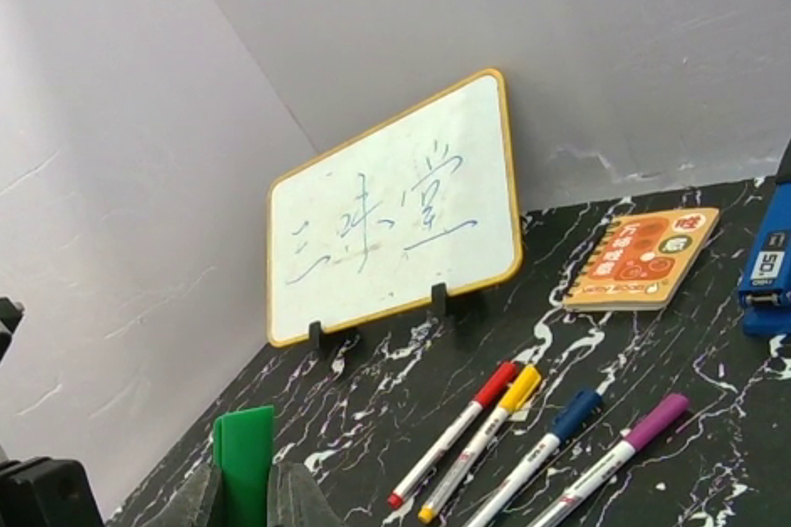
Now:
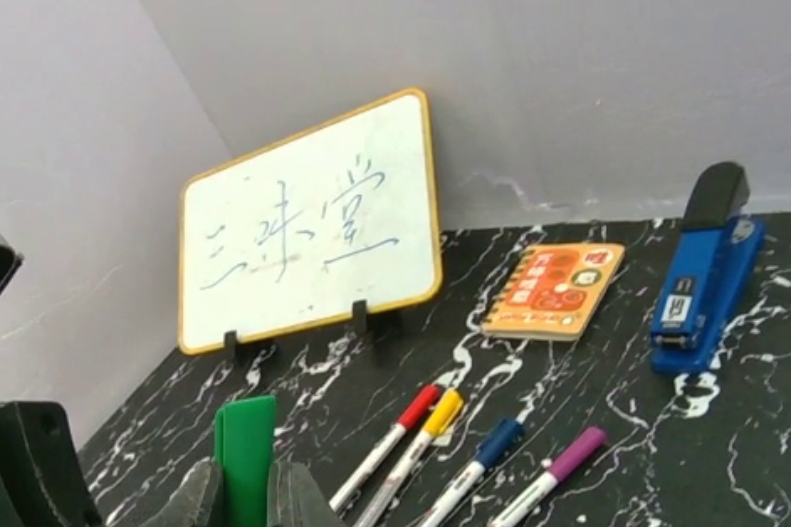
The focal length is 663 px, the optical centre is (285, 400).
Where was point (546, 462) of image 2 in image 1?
[625, 431]
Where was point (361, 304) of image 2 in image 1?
[440, 288]
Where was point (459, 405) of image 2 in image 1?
[537, 380]
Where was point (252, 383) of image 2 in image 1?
[337, 372]
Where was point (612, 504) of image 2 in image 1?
[694, 470]
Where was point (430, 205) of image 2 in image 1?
[509, 184]
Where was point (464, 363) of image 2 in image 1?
[544, 339]
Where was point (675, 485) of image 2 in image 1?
[765, 449]
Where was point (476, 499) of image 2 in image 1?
[551, 471]
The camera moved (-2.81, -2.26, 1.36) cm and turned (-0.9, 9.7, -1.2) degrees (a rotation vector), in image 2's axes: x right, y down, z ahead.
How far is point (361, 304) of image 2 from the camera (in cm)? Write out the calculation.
Match in image 1: (440, 288)
Lens distortion: small
Without the rotation = (440, 288) rotated by (0.9, -9.7, 1.2) degrees = (328, 282)
Disparity in x = 328 − 361 = -33 px
Pixels from centre = 328 − 285 = 43 px
Depth = (focal length × move right − pixels from centre × move ahead) / disparity = (663 × (-2.81) − 43 × 1.36) / (-33) = (-1863.03 − 58.48) / (-33) = -1921.51 / (-33) = 58.2 cm
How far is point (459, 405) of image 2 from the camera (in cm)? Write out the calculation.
Match in image 1: (537, 380)
Lens distortion: small
Without the rotation = (537, 380) rotated by (0.9, -9.7, 1.2) degrees = (416, 375)
Disparity in x = 416 − 459 = -43 px
Pixels from centre = 416 − 285 = 131 px
Depth = (focal length × move right − pixels from centre × move ahead) / disparity = (663 × (-2.81) − 131 × 1.36) / (-43) = (-1863.03 − 178.16) / (-43) = -2041.19 / (-43) = 47.5 cm
